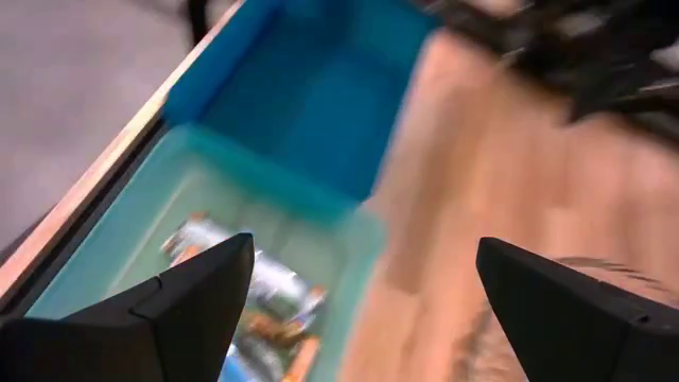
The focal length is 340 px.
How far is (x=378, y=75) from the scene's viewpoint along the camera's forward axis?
1.414 feet

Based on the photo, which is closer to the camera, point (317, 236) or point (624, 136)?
point (317, 236)

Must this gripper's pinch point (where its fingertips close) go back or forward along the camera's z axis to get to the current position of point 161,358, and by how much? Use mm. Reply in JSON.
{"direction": "back", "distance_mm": 49}

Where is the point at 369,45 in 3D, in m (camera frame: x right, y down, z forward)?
(0.035, -0.191, 0.442)

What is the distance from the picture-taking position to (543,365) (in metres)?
0.079

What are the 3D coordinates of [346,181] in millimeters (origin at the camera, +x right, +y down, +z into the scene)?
(4, -12, 358)

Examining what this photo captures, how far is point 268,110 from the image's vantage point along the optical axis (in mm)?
371

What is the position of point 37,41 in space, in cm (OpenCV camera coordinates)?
(-99.4, -49.4, 111.0)

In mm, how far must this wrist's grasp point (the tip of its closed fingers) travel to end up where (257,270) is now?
192

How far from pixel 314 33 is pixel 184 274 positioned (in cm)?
42.1

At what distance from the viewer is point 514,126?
1.471ft

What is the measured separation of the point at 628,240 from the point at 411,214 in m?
0.286

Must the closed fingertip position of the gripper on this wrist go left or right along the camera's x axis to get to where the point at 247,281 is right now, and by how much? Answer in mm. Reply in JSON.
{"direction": "left", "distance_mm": 38}

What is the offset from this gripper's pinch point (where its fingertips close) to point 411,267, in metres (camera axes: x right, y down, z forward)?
(0.057, 0.054, 0.228)

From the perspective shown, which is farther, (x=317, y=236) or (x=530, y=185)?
(x=530, y=185)

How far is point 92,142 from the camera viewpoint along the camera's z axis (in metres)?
1.015

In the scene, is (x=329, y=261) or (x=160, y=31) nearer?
(x=329, y=261)

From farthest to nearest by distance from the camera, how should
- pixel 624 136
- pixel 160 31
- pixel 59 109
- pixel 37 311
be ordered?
pixel 160 31 > pixel 59 109 > pixel 624 136 > pixel 37 311

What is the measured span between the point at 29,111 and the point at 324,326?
1221 millimetres

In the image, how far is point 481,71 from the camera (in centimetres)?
47.7

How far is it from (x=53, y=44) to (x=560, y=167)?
1.479 m

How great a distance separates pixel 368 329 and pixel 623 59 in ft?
1.091

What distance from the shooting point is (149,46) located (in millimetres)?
1187

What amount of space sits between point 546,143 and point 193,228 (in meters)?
0.438

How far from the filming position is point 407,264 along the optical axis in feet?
1.110

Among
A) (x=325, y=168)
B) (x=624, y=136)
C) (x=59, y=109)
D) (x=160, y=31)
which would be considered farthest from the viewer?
(x=160, y=31)

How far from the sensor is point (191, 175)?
32.2 cm
